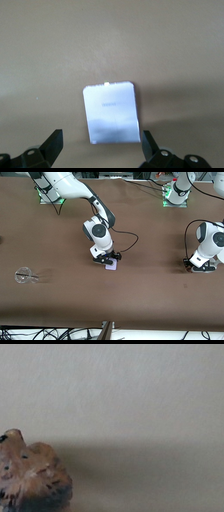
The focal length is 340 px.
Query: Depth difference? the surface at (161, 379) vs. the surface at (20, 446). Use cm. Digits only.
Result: 8.3
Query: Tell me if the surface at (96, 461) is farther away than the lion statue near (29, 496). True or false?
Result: true
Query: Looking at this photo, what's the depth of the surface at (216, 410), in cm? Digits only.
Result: 22.7
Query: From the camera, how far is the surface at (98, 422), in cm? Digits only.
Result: 21.8
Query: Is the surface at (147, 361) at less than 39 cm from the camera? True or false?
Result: true
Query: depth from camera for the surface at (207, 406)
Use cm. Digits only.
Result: 22.6
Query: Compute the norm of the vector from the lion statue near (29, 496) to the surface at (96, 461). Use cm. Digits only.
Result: 9.0
